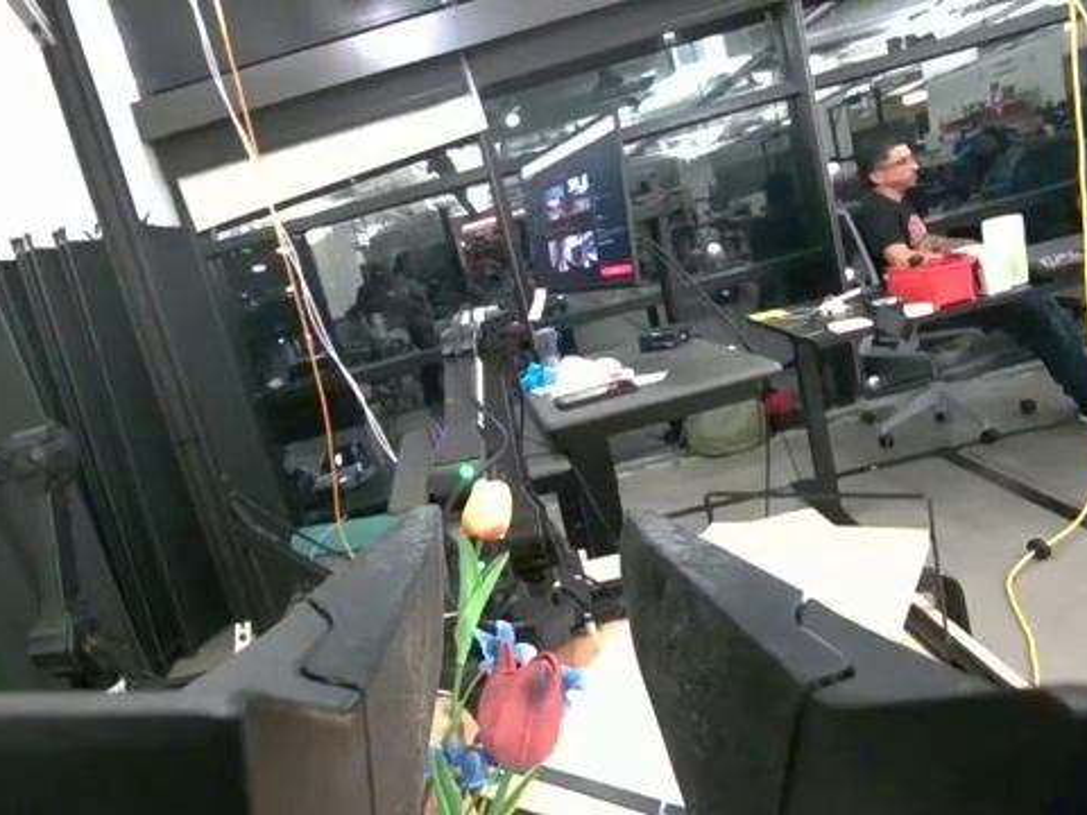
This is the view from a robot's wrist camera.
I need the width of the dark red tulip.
1.4 inches
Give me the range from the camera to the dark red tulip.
11.9 inches
